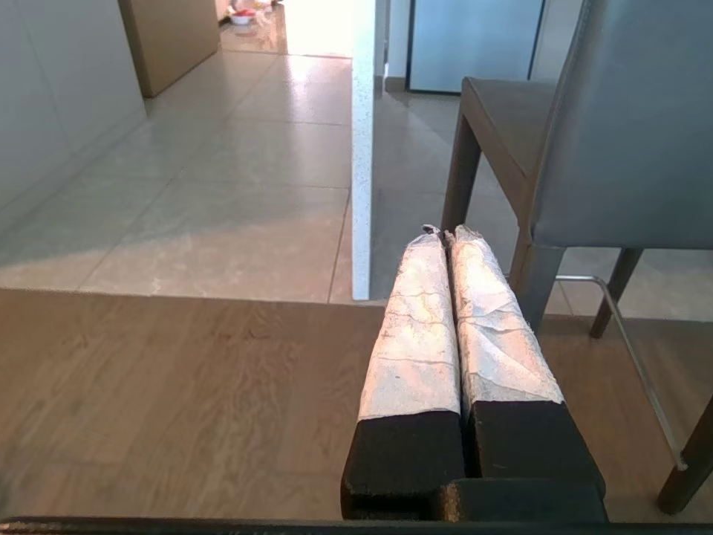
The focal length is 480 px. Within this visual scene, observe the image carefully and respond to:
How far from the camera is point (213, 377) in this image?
3.236 ft

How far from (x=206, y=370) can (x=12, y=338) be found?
1.383 ft

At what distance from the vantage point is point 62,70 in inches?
60.41

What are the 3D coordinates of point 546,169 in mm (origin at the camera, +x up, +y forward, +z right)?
(86, 410, 166)

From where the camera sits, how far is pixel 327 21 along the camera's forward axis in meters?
3.65

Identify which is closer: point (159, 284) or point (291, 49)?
point (159, 284)

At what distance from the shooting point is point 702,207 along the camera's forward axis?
419 millimetres

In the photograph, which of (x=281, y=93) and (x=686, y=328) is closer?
(x=686, y=328)

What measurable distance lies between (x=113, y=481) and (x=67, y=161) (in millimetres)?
1136

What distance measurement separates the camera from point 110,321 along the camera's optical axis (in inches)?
43.58

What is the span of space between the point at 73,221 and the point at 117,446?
0.79 metres

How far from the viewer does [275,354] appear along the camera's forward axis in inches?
40.73

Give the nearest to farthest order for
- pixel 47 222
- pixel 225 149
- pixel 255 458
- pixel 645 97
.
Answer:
pixel 645 97 → pixel 255 458 → pixel 47 222 → pixel 225 149

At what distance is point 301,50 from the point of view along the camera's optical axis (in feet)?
10.31

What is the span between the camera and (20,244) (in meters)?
1.32

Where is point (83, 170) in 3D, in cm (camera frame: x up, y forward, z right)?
(31.7, 167.1, -88.9)

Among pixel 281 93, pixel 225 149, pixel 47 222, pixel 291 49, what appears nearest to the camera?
pixel 47 222

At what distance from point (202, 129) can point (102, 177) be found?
1.677ft

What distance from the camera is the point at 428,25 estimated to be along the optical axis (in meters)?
2.26

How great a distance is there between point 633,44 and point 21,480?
1.03 meters

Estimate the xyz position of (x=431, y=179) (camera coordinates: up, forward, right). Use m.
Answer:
(0.313, 1.710, 0.271)

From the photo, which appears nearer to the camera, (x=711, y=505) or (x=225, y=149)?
(x=711, y=505)

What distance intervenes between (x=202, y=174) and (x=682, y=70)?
156.5 cm
